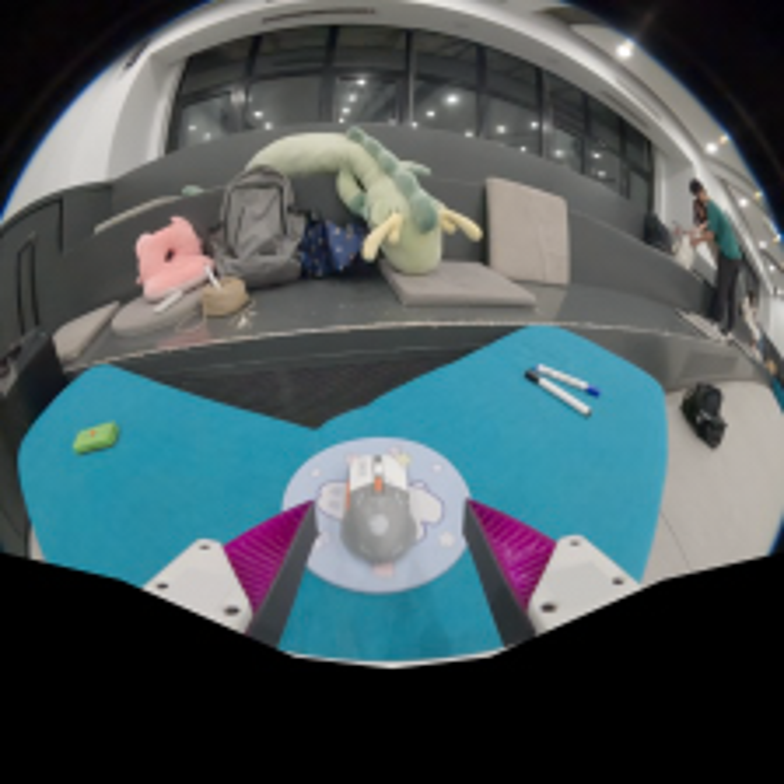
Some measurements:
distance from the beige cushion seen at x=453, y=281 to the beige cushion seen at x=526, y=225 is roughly 22.7 inches
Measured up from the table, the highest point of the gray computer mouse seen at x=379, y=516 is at 2.0 inches.
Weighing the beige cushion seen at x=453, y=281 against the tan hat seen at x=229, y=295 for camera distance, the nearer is the tan hat.
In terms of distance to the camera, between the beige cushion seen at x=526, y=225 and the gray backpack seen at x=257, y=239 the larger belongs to the beige cushion.
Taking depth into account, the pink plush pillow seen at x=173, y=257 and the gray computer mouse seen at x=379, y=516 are 46.6 inches apart.
